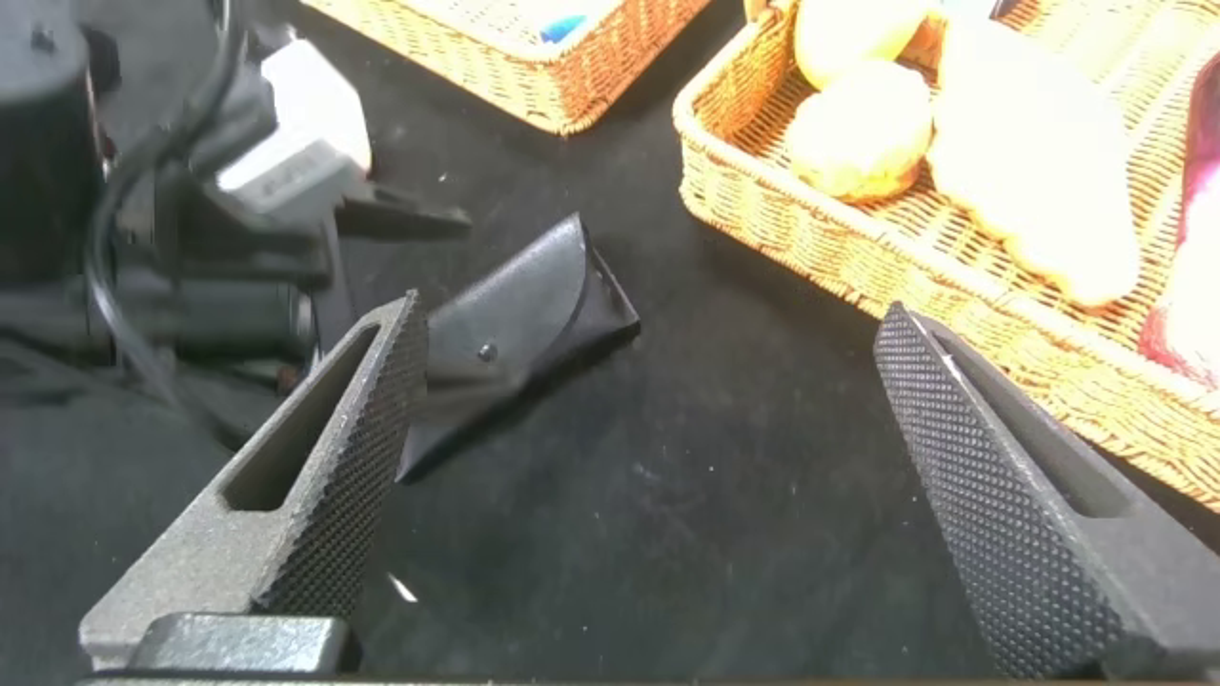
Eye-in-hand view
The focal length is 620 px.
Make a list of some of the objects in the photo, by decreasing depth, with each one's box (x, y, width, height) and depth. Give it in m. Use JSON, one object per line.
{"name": "wicker basket", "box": [305, 0, 404, 135], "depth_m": 0.398}
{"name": "black leather pouch", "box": [398, 215, 241, 263], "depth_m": 0.328}
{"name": "yellow fruit", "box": [787, 61, 145, 141], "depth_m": 0.325}
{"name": "wicker basket", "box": [675, 0, 545, 511], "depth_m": 0.273}

